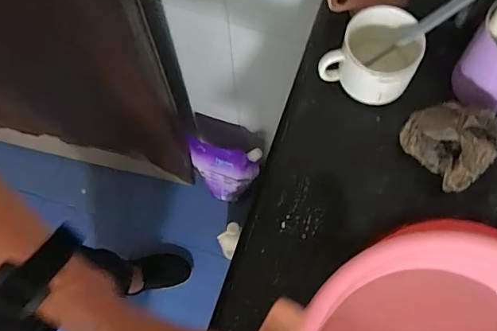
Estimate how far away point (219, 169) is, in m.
1.158
